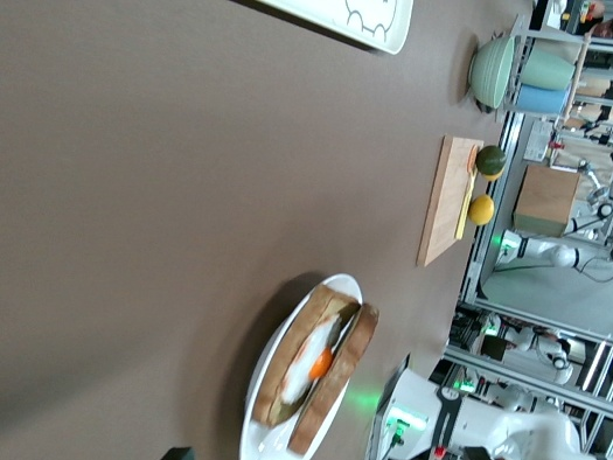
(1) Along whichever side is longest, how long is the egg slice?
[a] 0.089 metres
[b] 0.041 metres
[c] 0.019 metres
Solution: a
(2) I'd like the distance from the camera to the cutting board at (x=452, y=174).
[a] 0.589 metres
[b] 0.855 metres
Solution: b
